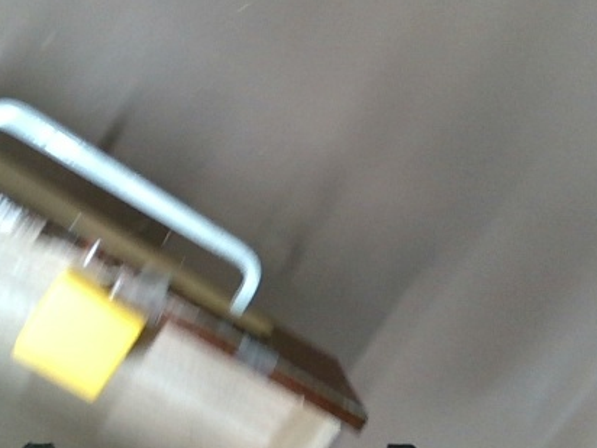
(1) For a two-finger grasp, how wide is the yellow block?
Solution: I'd say 5.1 centimetres.
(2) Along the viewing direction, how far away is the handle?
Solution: 28.6 centimetres or so.
